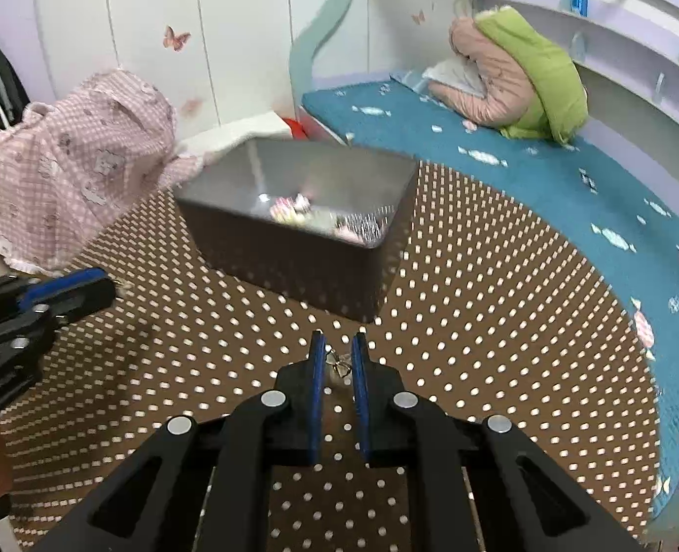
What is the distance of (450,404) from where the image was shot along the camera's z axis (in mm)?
152

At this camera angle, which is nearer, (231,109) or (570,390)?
(570,390)

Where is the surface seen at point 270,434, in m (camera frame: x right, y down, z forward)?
(-0.017, 0.039, 0.067)

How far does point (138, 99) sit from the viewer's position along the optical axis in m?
0.77

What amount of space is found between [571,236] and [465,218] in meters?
0.62

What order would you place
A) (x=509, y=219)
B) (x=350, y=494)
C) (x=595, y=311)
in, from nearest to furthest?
1. (x=350, y=494)
2. (x=595, y=311)
3. (x=509, y=219)

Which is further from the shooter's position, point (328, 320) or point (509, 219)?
point (509, 219)

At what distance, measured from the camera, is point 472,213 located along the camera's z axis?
254 millimetres

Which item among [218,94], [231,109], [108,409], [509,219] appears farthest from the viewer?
[231,109]

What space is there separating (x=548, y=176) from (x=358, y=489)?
41.60 inches

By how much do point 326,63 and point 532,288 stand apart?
1.49 meters

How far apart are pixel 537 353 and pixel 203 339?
8.75 inches

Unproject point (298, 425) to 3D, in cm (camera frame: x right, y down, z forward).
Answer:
(-1.0, 3.8, 6.9)

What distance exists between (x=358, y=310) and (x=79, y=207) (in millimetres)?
749

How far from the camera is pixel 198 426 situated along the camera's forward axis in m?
0.06

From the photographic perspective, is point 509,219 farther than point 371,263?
Yes

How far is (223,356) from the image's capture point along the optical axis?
17.9 cm

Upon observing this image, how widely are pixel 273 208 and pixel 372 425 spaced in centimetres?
22.7

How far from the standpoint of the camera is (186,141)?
118.0 cm

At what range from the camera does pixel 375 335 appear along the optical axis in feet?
0.61

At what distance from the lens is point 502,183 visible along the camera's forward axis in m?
0.78

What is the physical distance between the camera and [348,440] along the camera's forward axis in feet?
0.47

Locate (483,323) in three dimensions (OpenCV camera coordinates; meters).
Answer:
(0.095, 0.032, 0.184)
